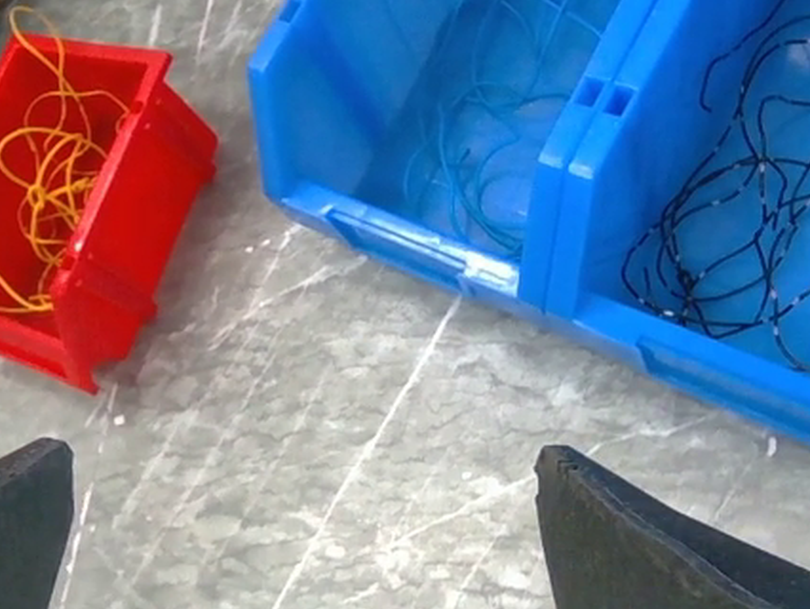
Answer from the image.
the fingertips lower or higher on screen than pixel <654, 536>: higher
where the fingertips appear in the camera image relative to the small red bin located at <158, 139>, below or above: below
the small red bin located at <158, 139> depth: 44cm
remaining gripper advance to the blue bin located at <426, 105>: 31cm
